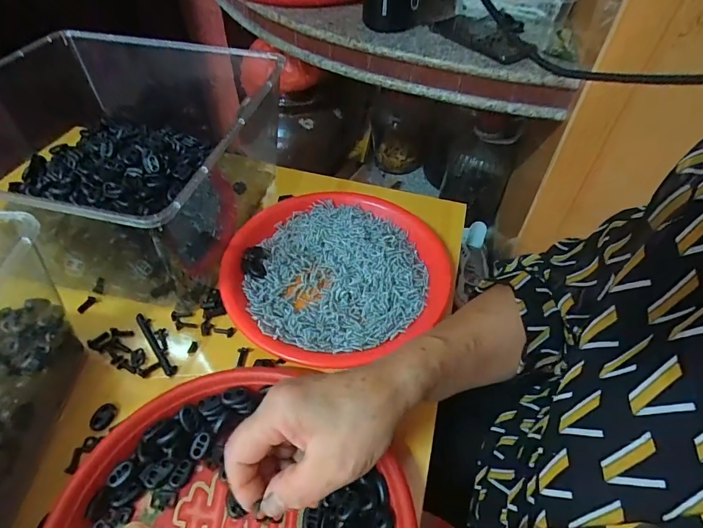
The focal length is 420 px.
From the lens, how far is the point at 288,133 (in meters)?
1.041

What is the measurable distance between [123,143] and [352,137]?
0.861m

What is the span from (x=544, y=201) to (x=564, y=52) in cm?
24.3

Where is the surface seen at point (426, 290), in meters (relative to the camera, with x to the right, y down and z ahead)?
(0.076, 0.027, 0.429)

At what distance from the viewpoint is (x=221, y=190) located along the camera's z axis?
0.492m

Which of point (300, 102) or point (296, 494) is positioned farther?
point (300, 102)

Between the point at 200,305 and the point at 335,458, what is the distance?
0.817ft

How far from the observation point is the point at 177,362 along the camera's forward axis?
383mm

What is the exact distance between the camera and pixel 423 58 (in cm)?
65.9

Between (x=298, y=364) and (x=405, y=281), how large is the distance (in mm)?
138

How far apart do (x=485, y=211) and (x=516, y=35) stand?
58.8 centimetres

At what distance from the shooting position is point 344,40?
0.671 metres

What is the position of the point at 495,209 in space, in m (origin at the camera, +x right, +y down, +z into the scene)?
(0.436, -0.165, 1.272)

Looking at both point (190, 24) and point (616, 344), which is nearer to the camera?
point (616, 344)

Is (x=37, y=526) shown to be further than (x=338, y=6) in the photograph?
No

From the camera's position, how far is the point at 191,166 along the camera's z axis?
476 millimetres

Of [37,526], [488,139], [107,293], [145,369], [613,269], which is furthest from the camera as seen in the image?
[488,139]

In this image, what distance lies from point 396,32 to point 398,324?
1.737 feet

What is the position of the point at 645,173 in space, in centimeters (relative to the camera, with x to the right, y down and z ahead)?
(48.9, -15.0, 69.7)

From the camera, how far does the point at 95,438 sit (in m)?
0.335

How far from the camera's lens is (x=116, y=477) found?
0.304m

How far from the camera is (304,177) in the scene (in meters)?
0.582

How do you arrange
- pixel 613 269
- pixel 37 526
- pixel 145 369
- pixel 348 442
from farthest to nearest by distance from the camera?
1. pixel 145 369
2. pixel 37 526
3. pixel 613 269
4. pixel 348 442
